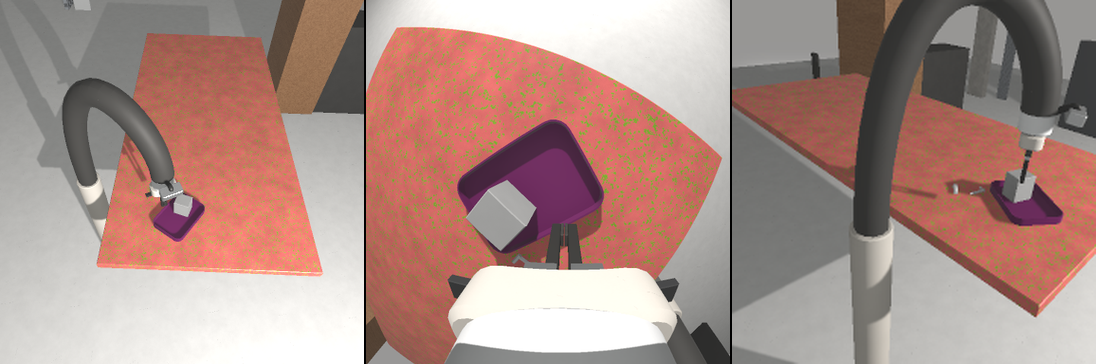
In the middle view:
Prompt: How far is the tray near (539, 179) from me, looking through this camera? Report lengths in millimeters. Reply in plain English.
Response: The tray near (539, 179) is at a depth of 236 millimeters.

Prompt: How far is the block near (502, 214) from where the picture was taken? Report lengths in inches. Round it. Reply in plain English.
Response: From where the picture was taken, the block near (502, 214) is about 7 inches away.

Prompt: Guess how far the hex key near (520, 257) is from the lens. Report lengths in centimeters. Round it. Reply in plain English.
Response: Looking through the camera, the hex key near (520, 257) is about 26 centimeters away.

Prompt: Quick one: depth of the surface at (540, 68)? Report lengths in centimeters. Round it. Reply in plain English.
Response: The depth of the surface at (540, 68) is 22 centimeters.

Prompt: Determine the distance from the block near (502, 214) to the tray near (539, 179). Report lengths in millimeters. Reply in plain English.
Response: The distance of the block near (502, 214) from the tray near (539, 179) is about 75 millimeters.

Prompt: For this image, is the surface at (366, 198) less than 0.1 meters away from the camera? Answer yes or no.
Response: No

